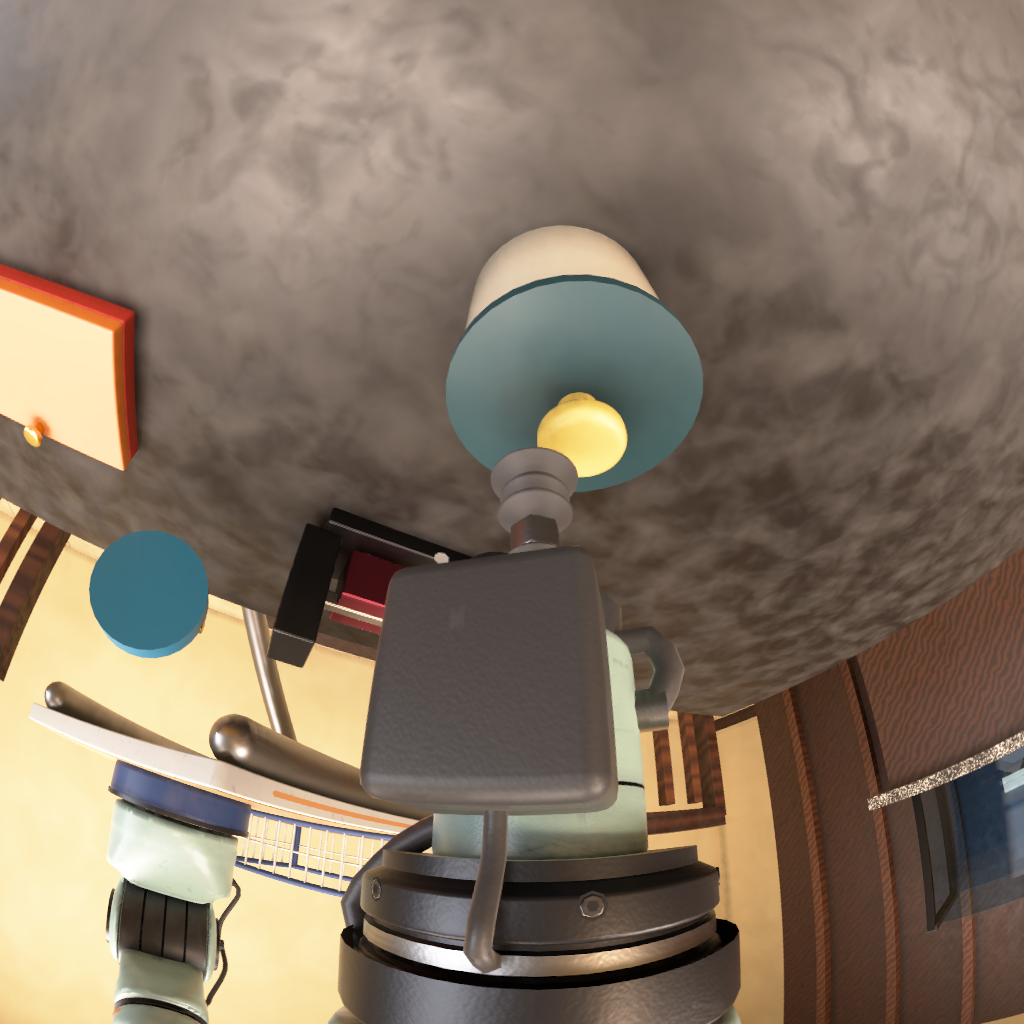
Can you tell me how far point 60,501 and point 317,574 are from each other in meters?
0.34

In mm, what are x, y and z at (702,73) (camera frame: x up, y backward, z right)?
(183, -126, 80)

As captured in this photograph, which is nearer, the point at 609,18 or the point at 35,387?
the point at 609,18

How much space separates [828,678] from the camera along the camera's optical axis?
2.54 meters

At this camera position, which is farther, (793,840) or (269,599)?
(793,840)

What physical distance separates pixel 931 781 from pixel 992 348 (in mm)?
2135

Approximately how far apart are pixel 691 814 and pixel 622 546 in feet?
3.62

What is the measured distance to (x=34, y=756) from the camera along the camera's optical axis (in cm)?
116.0

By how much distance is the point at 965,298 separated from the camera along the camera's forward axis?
178 millimetres

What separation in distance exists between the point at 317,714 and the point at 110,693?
3.598 feet

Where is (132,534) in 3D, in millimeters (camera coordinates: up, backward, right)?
(-16, -262, -270)

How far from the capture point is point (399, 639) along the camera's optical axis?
6.3cm

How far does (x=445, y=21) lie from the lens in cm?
11.5

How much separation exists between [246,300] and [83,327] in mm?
112

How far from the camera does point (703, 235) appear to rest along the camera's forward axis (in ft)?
0.61

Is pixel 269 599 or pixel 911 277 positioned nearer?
pixel 911 277

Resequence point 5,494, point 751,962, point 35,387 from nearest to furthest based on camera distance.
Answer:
1. point 35,387
2. point 5,494
3. point 751,962

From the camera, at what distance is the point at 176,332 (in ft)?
0.72

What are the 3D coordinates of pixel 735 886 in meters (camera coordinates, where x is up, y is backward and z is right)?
(-2.873, -2.556, 1.715)

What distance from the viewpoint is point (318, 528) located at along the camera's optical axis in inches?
13.05

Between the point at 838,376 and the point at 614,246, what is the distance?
170mm

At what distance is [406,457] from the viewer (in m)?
0.30

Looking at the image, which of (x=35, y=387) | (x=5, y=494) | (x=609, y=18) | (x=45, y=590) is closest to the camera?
(x=609, y=18)
